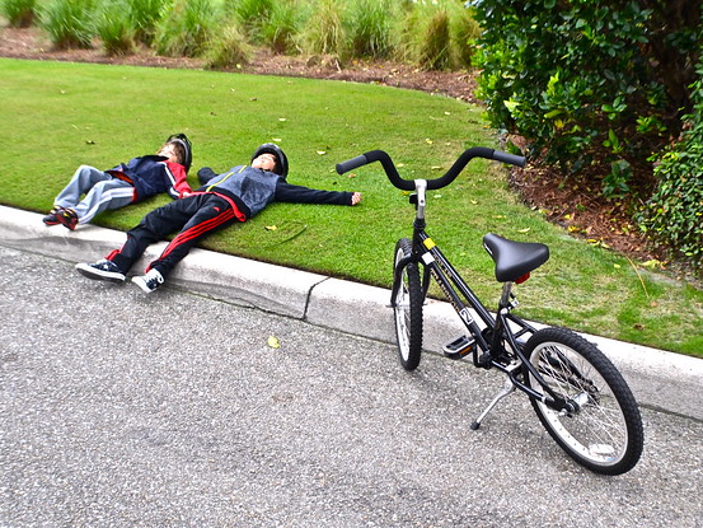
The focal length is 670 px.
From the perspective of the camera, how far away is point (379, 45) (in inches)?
464

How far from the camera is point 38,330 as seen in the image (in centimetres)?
398

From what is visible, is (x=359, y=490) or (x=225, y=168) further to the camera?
(x=225, y=168)

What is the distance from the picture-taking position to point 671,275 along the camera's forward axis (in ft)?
14.2

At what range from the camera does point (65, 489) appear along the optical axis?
8.99ft

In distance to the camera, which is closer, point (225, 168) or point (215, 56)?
point (225, 168)

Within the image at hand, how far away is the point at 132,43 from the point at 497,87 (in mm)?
9051

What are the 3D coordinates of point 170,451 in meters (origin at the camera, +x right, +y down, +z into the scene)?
(-0.80, 0.83, 2.99)

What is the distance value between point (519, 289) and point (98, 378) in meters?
2.50

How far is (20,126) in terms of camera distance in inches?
301

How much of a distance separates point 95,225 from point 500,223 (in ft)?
10.2

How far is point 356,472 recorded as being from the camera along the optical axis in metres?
2.88

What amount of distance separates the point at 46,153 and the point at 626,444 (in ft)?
19.9

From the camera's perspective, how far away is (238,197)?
5.07 metres

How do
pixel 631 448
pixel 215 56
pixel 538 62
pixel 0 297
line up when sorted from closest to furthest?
pixel 631 448
pixel 0 297
pixel 538 62
pixel 215 56

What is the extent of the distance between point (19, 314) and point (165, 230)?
45.1 inches

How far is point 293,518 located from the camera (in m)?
2.62

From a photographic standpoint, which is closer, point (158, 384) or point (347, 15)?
point (158, 384)

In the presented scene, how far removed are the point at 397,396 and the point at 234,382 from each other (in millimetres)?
858

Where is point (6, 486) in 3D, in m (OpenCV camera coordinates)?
(-1.39, 0.90, 2.74)

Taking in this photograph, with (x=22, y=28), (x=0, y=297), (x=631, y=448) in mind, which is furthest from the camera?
(x=22, y=28)

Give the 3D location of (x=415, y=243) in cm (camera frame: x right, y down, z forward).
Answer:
(34, -11, 352)

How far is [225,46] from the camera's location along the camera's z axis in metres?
11.5
